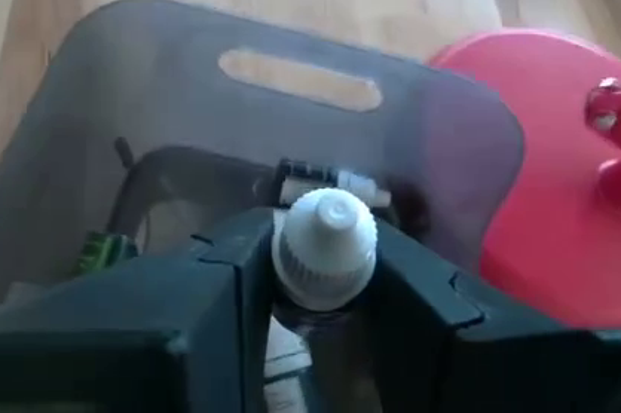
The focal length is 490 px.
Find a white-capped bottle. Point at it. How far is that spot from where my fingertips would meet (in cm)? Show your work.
Where the fingertips would meet: at (315, 230), depth ≈ 10.9 cm
White-capped bottle: at (329, 239), depth ≈ 7.7 cm
Ahead = object depth - fingertip depth = 7.7 - 10.9 = -3.2 cm
Right of the fingertips ≈ -0.1 cm
Down from the fingertips ≈ -0.4 cm
Straight-line distance = sqrt(ahead^2 + right^2 + down^2) = sqrt((-3.2)^2 + (-0.1)^2 + (-0.4)^2) = 3.2 cm
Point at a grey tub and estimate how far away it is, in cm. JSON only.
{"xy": [233, 131], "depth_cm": 20.6}
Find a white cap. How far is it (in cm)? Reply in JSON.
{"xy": [329, 278], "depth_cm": 7.9}
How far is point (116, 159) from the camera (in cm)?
20.4
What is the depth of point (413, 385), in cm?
7.0
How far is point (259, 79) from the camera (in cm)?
23.7
